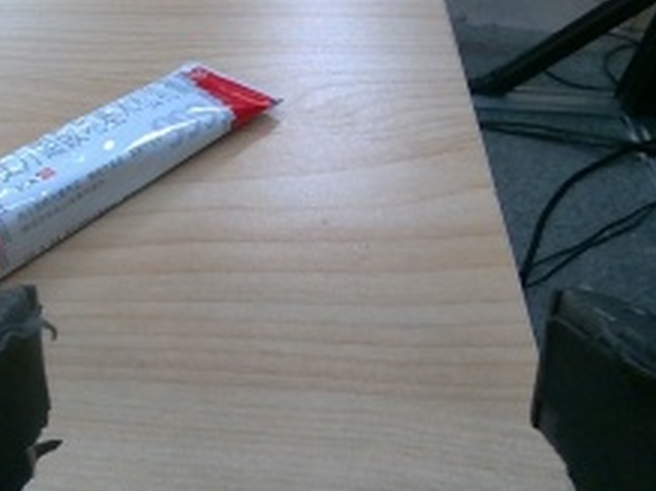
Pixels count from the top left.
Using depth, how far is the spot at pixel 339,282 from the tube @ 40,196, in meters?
0.071
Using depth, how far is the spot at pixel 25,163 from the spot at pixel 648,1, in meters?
1.299
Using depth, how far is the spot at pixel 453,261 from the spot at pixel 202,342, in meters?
0.063
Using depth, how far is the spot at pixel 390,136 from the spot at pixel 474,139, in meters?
0.024
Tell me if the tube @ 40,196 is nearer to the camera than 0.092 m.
No.
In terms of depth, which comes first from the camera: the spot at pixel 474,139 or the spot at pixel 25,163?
spot at pixel 25,163
